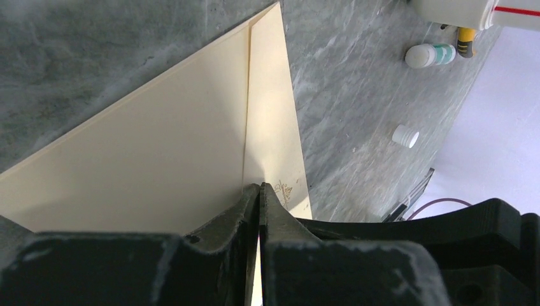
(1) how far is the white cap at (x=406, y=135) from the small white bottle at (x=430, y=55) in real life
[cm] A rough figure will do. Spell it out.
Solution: ten centimetres
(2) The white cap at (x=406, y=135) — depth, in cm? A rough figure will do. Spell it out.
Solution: twenty-nine centimetres
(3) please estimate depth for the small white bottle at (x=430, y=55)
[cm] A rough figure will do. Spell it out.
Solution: twenty-one centimetres
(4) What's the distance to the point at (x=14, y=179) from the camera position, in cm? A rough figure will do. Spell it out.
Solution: seven centimetres
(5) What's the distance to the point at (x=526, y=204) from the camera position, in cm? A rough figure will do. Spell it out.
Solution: fifty-nine centimetres
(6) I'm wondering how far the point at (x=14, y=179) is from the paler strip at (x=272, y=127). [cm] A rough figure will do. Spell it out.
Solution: ten centimetres
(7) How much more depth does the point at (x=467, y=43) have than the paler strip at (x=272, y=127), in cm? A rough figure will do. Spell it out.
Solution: sixteen centimetres
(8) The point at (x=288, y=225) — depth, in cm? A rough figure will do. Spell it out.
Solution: nine centimetres
